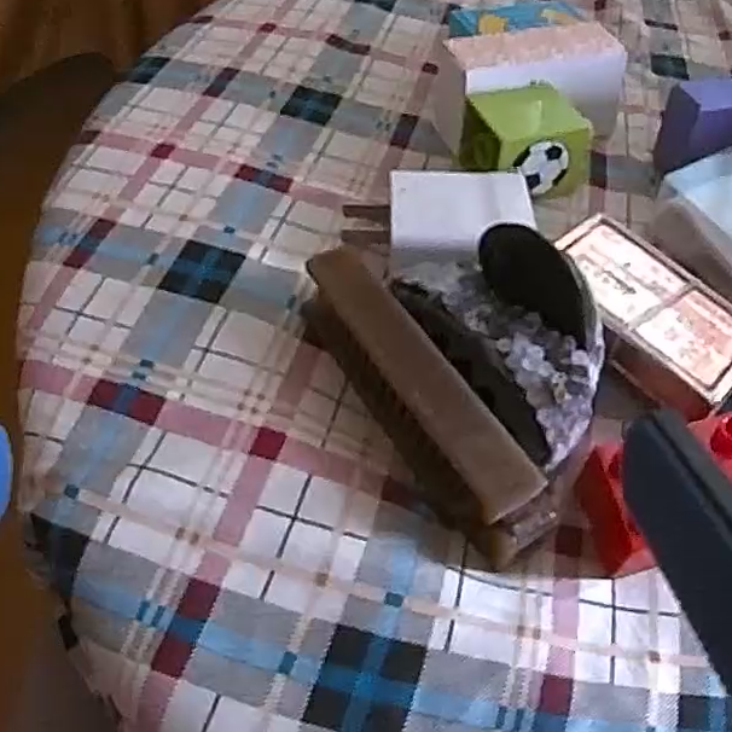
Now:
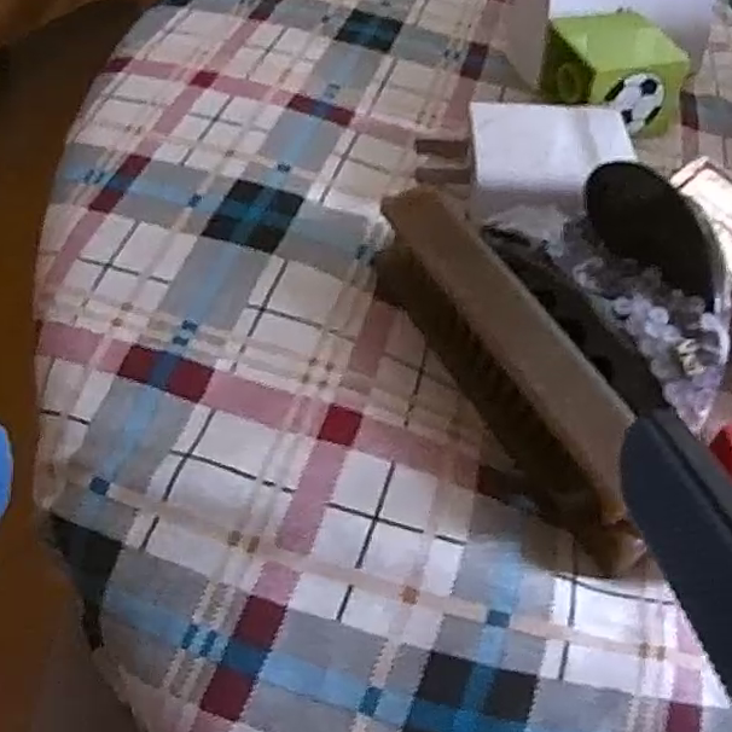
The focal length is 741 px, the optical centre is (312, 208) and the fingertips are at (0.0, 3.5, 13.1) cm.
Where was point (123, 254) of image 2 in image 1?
[92, 304]
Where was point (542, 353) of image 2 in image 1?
[436, 386]
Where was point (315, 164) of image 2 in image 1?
[257, 227]
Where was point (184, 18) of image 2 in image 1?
[146, 95]
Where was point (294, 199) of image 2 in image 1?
[237, 257]
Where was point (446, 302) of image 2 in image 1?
[358, 346]
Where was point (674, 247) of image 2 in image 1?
[552, 296]
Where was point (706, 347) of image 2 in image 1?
[574, 379]
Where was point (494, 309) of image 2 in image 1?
[396, 351]
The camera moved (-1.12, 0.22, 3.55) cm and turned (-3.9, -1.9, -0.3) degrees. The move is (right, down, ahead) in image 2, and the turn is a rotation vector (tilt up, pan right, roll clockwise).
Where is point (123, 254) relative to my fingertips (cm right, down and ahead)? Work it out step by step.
Same point in image 1: (92, 304)
Lens distortion: small
With the camera's turn undone = (92, 304) rotated by (3.9, 1.9, 0.3) degrees = (119, 251)
Shift in x = 119 − 123 = -4 px, too small to triangulate
Depth ≈ 18.7 cm
Right of the camera = (x − centre x) × depth / focal length = (123 − 312) × 18.7 / 741 = -4.8 cm
Down from the camera = (y − centre y) × depth / focal length = (254 − 208) × 18.7 / 741 = 1.2 cm
From the fingertips = (right, down, depth) − fingertips = (-4.8, 1.2, 18.7) − (0.0, 3.5, 13.1) = (-4.8, -2.3, 5.6) cm
Between the fingers? no
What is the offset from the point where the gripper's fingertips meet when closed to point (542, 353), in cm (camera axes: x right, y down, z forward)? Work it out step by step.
Same point in image 1: (436, 386)
Lens distortion: too large to triangulate
Depth ≈ 14.4 cm
Right of the camera ≈ 4.7 cm
Down from the camera ≈ 3.0 cm
From the fingertips = (right, down, depth) − fingertips = (4.7, 3.0, 14.4) − (0.0, 3.5, 13.1) = (4.7, -0.5, 1.3) cm
Between the fingers? maybe
